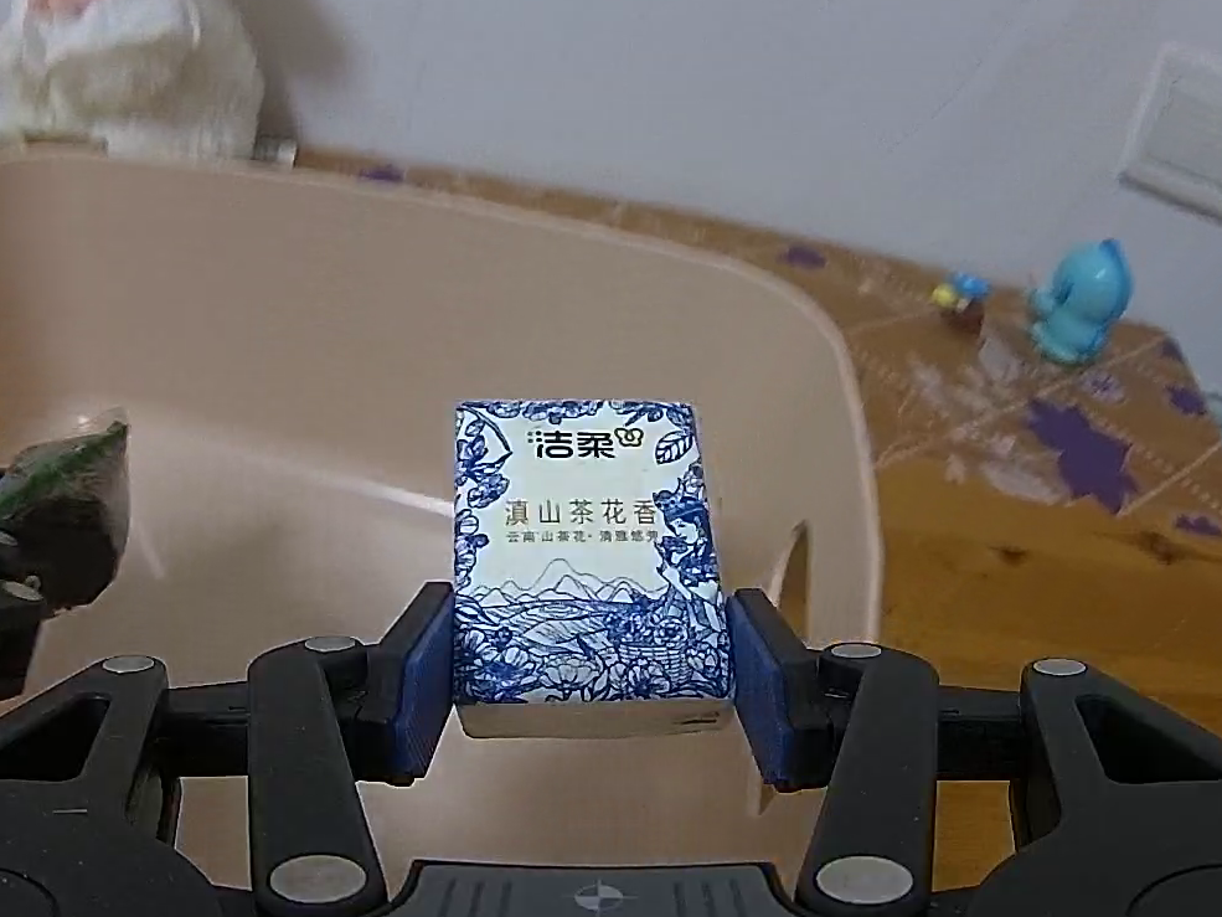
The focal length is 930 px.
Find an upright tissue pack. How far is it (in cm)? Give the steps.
Pixel: (586, 547)
Edges: (452, 553), (715, 549)
Apparent size = sqrt((715 - 452)^2 + (553 - 549)^2) = 263 px
True size ≈ 4.0 cm
Distance = focal length * true size / apparent size = 930 * 4.0 / 263 = 14.1 cm
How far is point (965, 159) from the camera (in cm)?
49.4
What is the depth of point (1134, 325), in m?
0.518
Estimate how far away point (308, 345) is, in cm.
30.2
